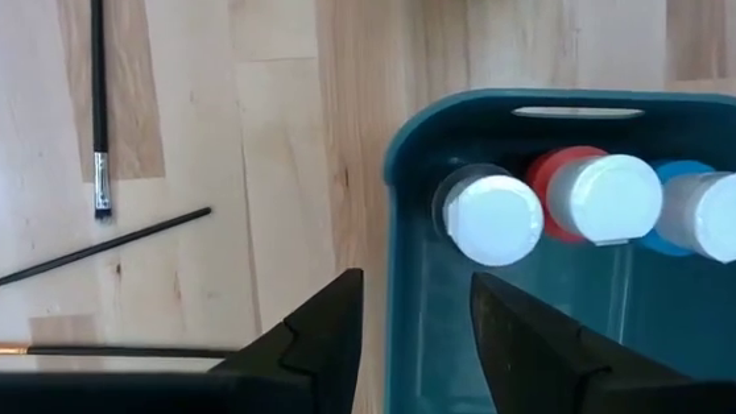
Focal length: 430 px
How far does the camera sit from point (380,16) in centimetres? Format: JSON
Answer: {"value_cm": 21.7}
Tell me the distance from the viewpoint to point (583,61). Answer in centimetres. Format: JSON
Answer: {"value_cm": 21.3}
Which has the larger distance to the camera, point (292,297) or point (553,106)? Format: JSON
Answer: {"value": "point (292,297)"}
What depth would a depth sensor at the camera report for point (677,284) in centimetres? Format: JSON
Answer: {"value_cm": 19.5}
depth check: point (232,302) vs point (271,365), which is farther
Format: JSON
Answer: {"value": "point (232,302)"}
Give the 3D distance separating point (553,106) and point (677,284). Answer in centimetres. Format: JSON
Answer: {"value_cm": 11.9}
